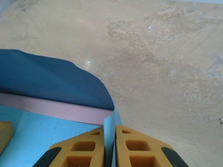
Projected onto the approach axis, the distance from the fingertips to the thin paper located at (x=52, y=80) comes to 2.6 cm.
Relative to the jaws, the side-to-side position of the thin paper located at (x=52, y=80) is 4.6 cm to the left.
